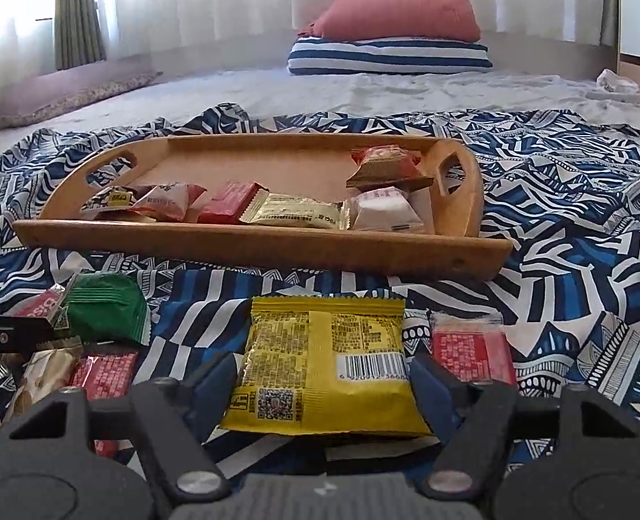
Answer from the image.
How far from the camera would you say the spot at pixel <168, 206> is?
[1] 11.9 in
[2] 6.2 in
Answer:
1
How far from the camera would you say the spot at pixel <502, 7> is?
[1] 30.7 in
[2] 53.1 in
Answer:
2
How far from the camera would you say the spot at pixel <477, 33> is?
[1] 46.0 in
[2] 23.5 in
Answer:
1
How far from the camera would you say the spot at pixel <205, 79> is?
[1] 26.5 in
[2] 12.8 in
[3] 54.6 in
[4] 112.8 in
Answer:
3
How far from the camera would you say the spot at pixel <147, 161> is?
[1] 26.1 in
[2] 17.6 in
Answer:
2
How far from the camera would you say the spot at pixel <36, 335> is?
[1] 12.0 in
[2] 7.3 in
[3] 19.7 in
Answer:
2
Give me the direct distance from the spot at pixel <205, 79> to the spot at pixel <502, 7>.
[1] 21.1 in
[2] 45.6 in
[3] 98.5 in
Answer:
2
